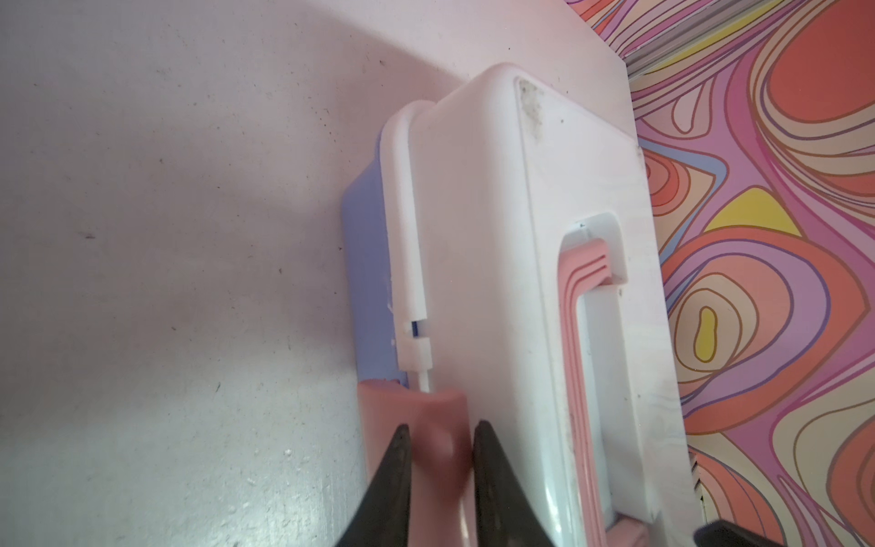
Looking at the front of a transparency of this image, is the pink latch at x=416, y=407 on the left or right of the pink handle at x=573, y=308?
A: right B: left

B: left

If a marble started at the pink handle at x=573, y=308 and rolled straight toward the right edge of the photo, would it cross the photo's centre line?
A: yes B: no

B: no

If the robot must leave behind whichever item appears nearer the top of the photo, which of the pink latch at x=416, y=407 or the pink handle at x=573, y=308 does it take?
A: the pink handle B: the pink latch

B: the pink latch

